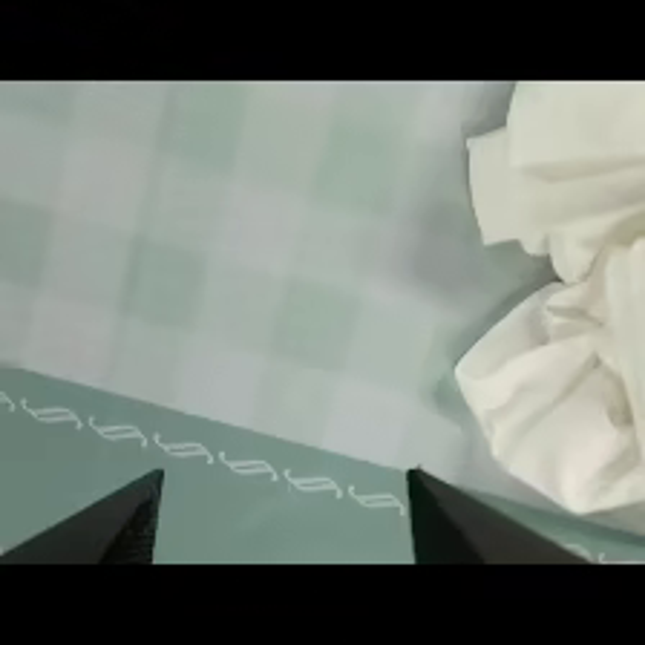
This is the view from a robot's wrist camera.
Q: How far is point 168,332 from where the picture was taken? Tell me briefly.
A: Close to 33.9 cm.
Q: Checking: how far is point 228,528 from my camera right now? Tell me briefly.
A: 35.4 cm or so.
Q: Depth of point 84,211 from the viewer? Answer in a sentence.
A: It's about 32.8 cm away.
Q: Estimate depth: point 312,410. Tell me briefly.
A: Depth: 34.6 cm.
